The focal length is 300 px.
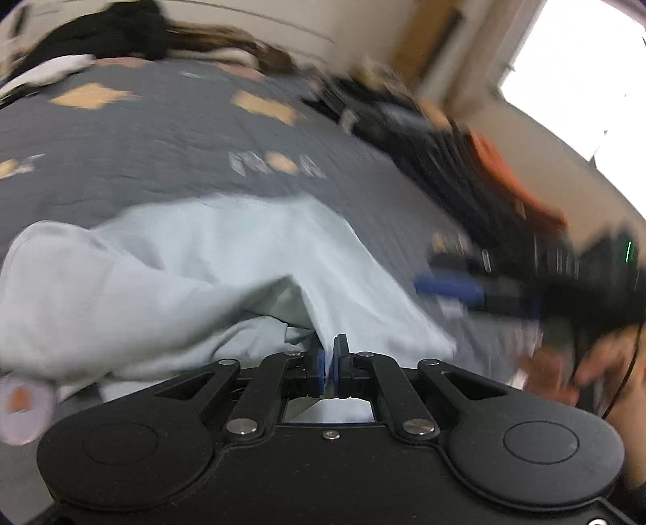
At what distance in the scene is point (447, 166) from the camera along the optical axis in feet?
2.472

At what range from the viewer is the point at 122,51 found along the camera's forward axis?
0.787 meters

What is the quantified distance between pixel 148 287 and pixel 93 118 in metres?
0.558

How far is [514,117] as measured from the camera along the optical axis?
4.703 ft

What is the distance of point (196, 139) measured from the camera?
51.7cm

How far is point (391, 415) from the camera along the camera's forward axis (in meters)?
0.068

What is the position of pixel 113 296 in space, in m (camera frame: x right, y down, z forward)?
(-0.161, 0.023, 0.181)

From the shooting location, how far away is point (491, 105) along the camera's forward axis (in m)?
1.516

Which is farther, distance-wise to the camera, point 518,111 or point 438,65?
point 438,65

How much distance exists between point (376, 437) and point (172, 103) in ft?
2.707

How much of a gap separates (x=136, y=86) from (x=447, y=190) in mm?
941

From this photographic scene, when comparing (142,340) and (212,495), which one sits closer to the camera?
(212,495)

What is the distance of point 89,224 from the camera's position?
0.274 meters

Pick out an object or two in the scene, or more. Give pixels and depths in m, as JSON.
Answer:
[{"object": "pale blue garment", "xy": [194, 259], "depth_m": 0.288}, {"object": "grey printed lettering", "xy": [311, 166], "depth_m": 0.619}, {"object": "bed", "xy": [170, 133], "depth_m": 0.496}]

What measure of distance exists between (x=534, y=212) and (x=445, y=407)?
692mm

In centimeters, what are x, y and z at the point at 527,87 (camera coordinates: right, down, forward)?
(124.1, -113.3, 135.8)

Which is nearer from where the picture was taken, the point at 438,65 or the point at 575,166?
the point at 575,166

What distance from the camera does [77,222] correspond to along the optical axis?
0.266 metres
